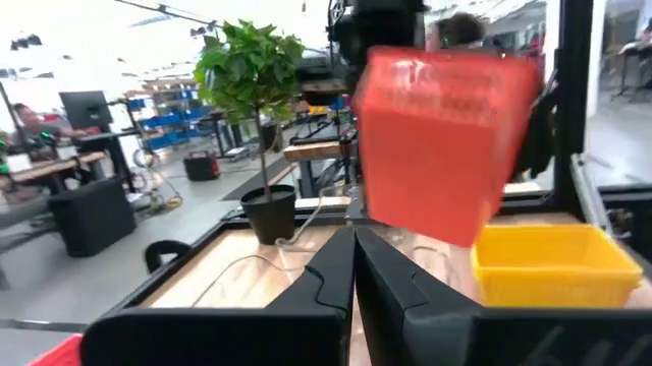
Q: How about the monitor at [85, 103], does it exceed 0.7 feet across? Answer yes or no.
A: Yes
Q: Compute the norm of the vector from the monitor at [85, 103] to the yellow basket at [553, 279]. Give it in feet. Tell me briefly.
A: approx 16.5 feet
Q: What's the distance from my viewpoint to the yellow basket at [553, 279] (feet)? Tell me briefly.
A: Around 1.2 feet.
